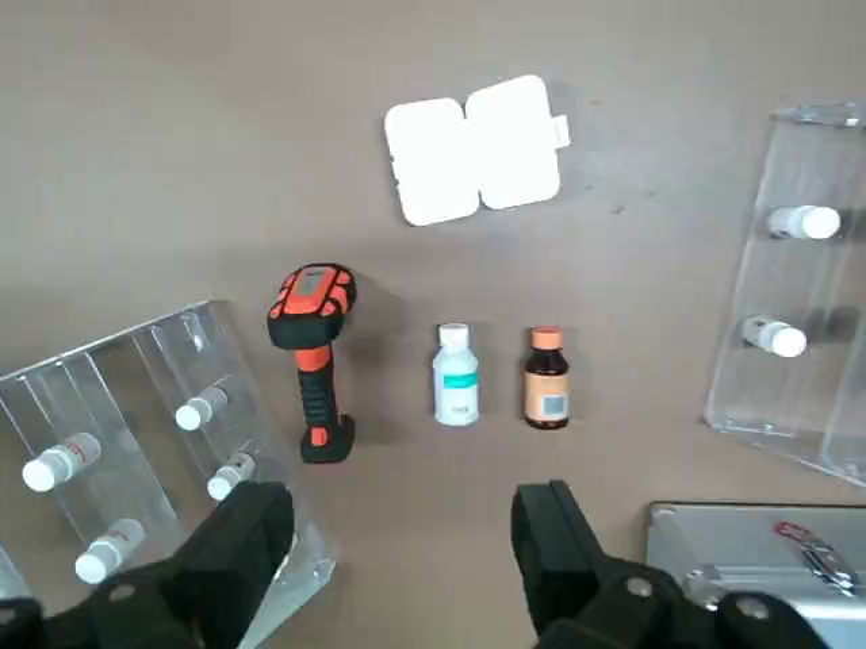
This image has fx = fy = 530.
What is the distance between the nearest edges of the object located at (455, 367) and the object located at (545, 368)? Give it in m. 0.048 m
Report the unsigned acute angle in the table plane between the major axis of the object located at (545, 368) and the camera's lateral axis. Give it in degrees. 88 degrees
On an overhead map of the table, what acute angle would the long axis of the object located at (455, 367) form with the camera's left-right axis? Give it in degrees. 89 degrees
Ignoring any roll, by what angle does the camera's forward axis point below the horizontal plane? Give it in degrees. 76 degrees
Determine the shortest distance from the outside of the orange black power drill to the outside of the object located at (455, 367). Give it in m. 0.082 m
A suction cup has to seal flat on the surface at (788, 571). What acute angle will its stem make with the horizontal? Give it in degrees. 1 degree
